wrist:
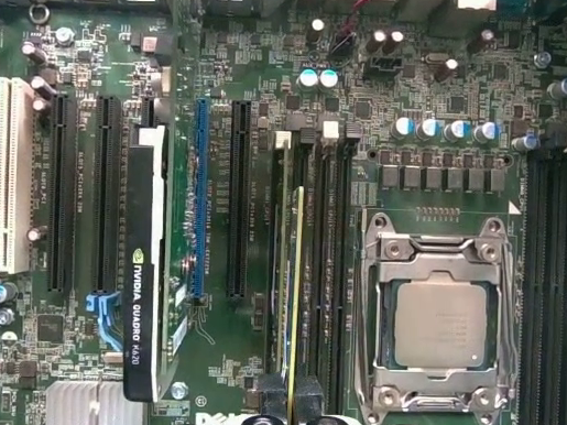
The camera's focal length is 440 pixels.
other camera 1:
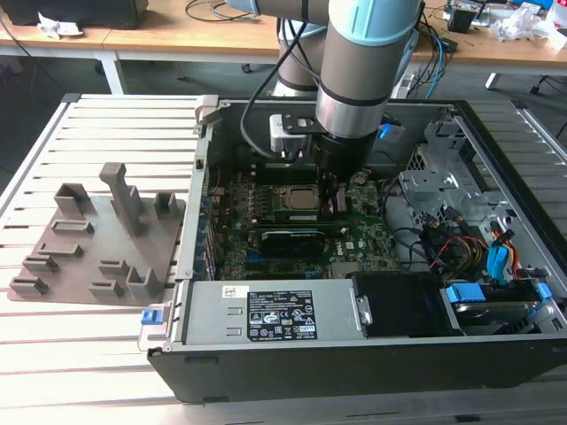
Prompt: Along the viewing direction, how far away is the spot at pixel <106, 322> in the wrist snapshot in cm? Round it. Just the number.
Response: 19

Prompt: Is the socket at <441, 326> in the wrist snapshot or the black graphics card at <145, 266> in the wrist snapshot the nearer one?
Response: black graphics card

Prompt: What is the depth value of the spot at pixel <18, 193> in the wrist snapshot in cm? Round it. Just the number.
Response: 18

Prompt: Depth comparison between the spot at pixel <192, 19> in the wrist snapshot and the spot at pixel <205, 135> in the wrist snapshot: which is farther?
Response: spot at pixel <205, 135> in the wrist snapshot

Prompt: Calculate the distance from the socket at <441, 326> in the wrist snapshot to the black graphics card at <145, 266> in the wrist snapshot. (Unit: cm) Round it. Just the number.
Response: 14

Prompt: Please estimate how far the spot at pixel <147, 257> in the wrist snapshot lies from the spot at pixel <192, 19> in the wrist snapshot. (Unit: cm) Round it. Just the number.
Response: 9

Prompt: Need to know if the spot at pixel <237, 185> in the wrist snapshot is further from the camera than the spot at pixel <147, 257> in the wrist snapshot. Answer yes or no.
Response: yes

